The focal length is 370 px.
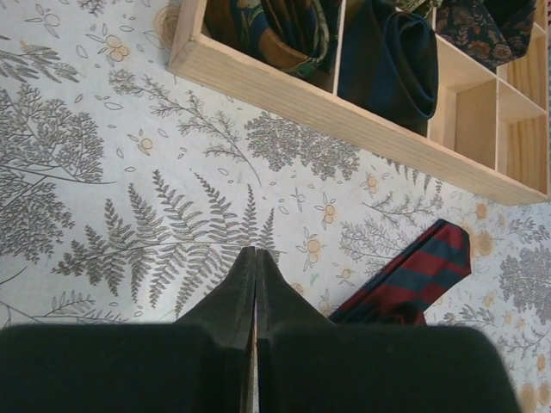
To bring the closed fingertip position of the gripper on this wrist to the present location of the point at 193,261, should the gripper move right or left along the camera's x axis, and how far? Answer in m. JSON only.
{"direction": "left", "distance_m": 0.051}

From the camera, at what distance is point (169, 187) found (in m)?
0.255

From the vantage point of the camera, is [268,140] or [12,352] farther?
[268,140]

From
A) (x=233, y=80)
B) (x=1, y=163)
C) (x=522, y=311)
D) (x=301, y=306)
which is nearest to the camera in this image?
(x=301, y=306)

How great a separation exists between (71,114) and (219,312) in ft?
0.663

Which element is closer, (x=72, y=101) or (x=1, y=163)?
(x=1, y=163)

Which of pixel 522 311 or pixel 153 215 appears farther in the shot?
pixel 522 311

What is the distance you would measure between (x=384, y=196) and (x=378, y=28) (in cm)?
15.1

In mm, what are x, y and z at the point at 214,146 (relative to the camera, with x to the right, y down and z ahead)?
(-46, -45, 277)

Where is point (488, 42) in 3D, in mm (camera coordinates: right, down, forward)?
(211, -162, 372)

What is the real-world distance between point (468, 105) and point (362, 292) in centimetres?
25.8

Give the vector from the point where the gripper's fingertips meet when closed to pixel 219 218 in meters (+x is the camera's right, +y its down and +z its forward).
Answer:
(-0.035, -0.012, 0.123)

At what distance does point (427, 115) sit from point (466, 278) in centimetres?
21.4

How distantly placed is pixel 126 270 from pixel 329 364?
22.8 centimetres

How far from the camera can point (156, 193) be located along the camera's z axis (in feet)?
0.819

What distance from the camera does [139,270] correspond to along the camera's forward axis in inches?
9.40

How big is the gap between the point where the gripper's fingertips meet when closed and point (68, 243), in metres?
0.137

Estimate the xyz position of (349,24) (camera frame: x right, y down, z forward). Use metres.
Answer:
(0.062, -0.153, 0.313)

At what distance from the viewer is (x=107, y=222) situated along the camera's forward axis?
0.232 metres

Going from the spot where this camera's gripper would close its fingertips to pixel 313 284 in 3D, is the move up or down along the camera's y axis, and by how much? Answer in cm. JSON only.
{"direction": "down", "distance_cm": 4.5}

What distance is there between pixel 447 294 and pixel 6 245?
1.300 feet

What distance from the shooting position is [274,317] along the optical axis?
0.265 feet

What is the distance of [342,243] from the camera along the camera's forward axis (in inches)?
13.02

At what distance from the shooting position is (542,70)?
1.559 feet

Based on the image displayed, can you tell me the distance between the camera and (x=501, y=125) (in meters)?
0.486

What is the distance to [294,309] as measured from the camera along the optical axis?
3.41 inches

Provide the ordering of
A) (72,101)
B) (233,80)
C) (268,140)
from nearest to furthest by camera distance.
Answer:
(72,101)
(233,80)
(268,140)
